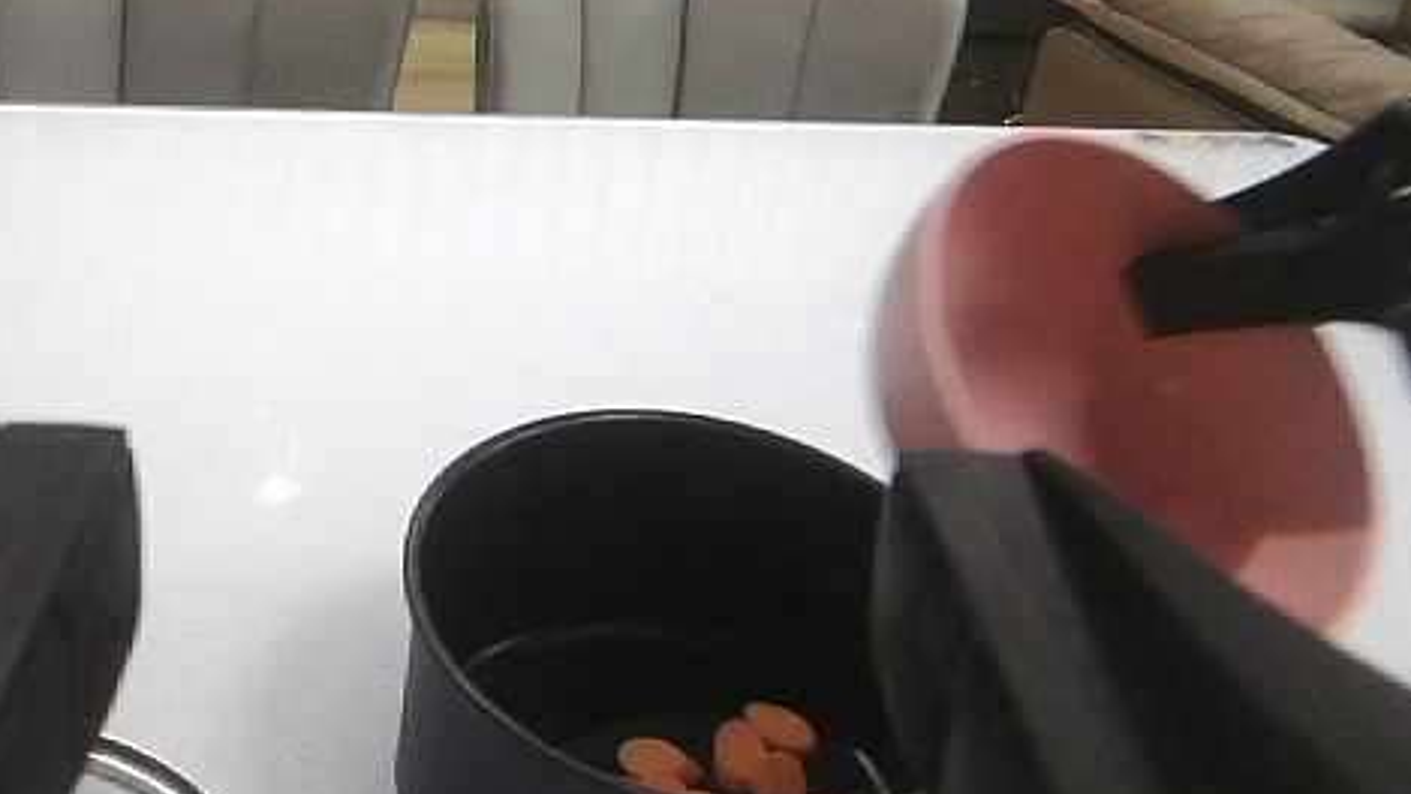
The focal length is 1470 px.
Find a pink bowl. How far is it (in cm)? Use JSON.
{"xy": [1015, 347], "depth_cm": 40.0}
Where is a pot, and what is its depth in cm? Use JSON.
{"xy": [621, 572], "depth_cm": 50.4}
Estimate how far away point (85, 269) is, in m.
0.704
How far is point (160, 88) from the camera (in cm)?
134.7
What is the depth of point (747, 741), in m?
0.465
